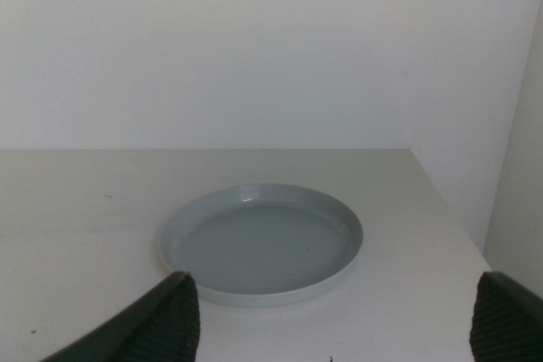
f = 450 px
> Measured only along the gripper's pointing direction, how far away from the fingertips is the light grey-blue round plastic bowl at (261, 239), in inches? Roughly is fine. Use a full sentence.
Along the tool axis, the light grey-blue round plastic bowl at (261, 239) sits beyond the tool tip by 12 in.
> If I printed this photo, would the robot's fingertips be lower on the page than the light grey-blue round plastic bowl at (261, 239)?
Yes.
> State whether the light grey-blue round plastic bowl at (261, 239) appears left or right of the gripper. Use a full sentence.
Aligning the TCP with the light grey-blue round plastic bowl at (261, 239) requires a shift to the left.
